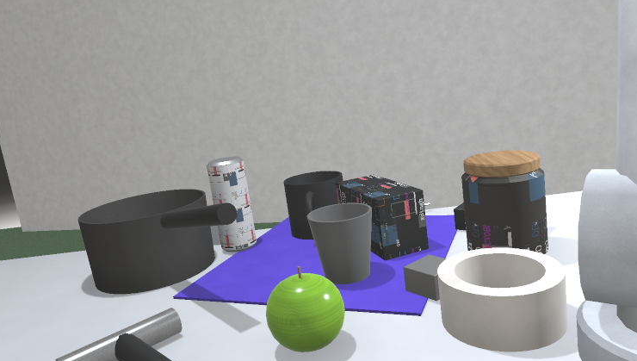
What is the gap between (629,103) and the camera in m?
0.338

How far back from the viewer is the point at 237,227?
2.351 feet

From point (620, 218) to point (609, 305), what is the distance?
0.318 ft

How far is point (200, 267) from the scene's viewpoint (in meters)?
0.672

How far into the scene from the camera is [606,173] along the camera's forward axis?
1.155ft

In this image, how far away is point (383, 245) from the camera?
611 mm

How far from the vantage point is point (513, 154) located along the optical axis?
0.575 metres

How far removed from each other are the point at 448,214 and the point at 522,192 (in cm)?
24.0

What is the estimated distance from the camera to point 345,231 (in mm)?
541

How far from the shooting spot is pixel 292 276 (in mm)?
447

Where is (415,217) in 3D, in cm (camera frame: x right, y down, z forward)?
(12.1, 4.6, 62.0)

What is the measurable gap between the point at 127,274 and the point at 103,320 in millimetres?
73

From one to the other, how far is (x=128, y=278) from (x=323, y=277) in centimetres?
30.7

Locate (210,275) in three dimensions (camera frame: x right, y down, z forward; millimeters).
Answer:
(-141, 123, 649)

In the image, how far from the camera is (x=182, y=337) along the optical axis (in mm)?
500

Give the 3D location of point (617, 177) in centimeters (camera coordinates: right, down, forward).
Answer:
(20.5, -0.2, 34.0)

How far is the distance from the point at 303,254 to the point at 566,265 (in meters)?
0.321
